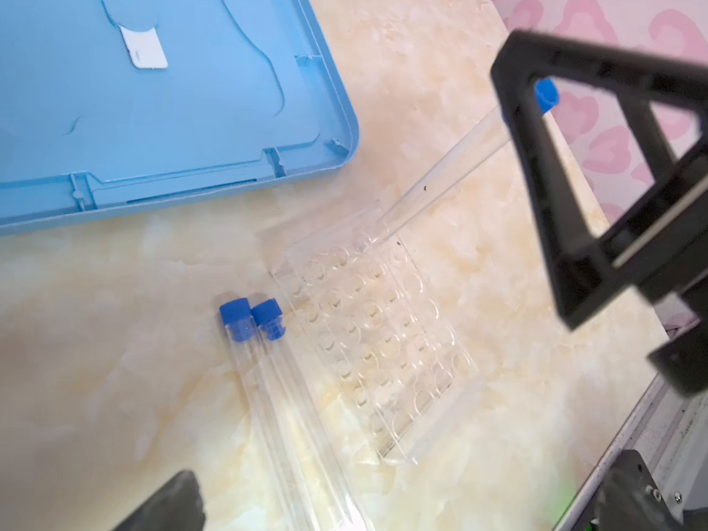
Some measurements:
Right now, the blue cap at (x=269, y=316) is 0.158 meters from the gripper tips.
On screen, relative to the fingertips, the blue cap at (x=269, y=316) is higher.
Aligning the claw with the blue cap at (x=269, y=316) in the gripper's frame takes 0.069 meters to the left and 0.045 meters down.
